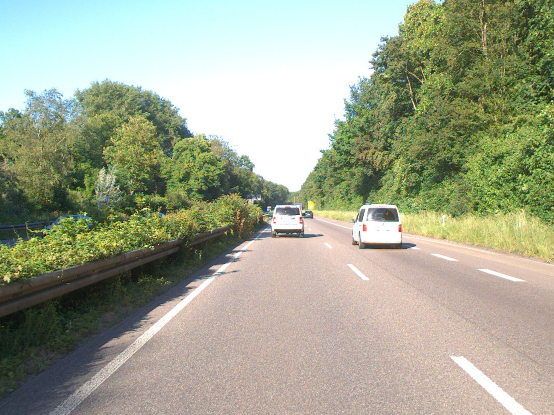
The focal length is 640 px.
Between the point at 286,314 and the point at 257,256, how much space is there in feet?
37.3

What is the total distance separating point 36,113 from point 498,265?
5213 centimetres

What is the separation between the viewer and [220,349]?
7.17 m

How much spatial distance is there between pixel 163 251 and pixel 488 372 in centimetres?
949

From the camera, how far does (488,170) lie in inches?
1339

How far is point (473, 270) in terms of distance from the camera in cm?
1679

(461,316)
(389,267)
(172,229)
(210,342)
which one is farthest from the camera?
(389,267)

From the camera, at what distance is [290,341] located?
24.7 ft

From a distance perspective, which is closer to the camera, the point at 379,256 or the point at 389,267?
the point at 389,267

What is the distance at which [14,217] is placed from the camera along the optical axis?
48252 millimetres

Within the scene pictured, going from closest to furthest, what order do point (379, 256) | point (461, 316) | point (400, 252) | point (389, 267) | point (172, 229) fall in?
point (461, 316) → point (172, 229) → point (389, 267) → point (379, 256) → point (400, 252)

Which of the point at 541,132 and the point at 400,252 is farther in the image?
the point at 541,132

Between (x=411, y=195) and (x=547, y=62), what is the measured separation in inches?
1039

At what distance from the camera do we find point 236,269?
53.8 ft

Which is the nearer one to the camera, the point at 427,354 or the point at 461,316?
the point at 427,354

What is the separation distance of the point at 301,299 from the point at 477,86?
3654cm

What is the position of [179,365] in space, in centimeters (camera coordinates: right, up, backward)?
(-96, -148, -636)

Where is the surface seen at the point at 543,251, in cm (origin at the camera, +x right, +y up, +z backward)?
(889, -141, -2114)

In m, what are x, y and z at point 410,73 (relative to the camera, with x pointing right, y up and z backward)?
(13.18, 12.62, -63.00)

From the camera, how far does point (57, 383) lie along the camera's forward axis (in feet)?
18.6

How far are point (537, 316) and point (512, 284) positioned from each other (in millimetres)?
4448

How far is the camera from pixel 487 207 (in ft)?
113

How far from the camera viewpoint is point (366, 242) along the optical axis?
25.5 m
